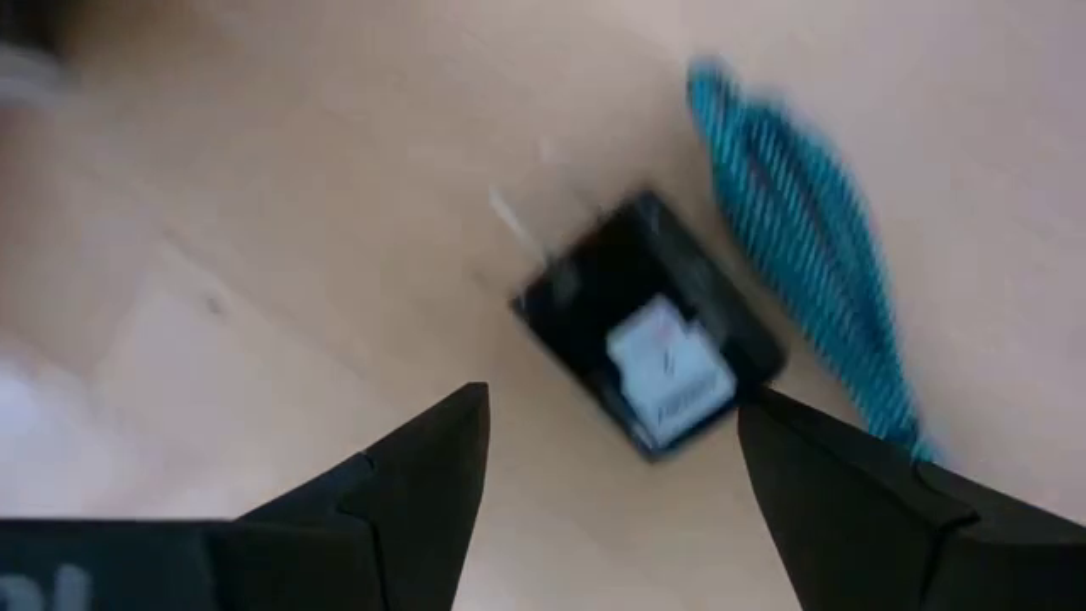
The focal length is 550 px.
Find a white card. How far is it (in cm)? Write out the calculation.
Location: (688, 387)
Endpoints: (626, 395), (708, 337)
Apparent size = √((708 − 626)² + (395 − 337)²) = 100 px
Physical size ≈ 1.9 cm
Distance = focal length × physical size / apparent size = 550 × 1.9 / 100 = 10.4 cm
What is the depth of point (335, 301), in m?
0.122
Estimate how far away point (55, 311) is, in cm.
12.9
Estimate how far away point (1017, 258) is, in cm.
10.5
